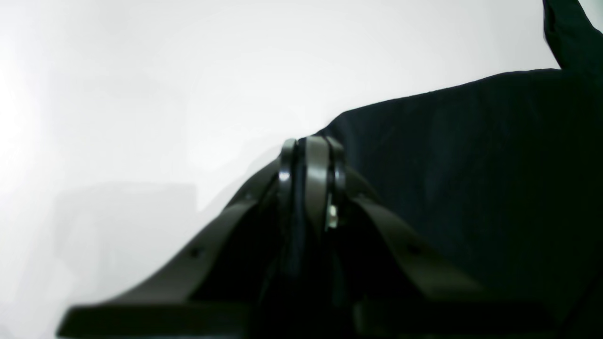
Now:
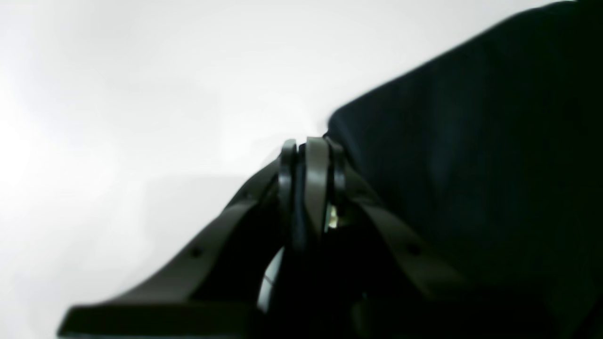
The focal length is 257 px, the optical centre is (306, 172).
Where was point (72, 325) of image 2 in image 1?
on the gripper
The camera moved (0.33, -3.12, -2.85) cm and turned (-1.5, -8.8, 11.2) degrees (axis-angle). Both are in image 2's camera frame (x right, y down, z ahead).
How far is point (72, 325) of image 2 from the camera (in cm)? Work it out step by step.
Same point in image 1: it moves with the camera, so can't triangulate
Estimated depth ≈ 3.8 cm
